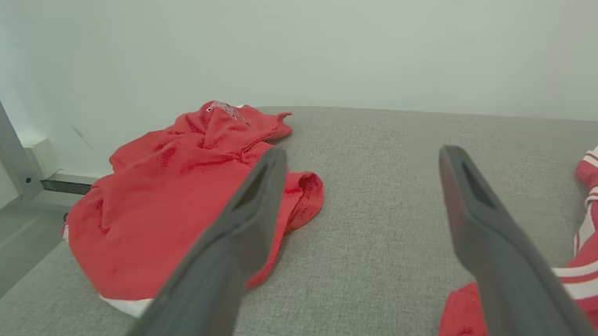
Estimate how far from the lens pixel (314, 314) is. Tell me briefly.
The z-distance from the camera to pixel (314, 314) is 245 mm.

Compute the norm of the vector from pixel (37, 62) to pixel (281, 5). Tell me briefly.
The Euclidean distance from pixel (37, 62) to pixel (281, 5) measures 564 mm.

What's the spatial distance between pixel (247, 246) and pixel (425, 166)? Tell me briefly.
Measured point to point, pixel (247, 246) and pixel (425, 166) are 302 mm apart.

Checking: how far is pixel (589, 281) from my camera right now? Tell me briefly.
From the lens, pixel (589, 281) is about 194 mm away.

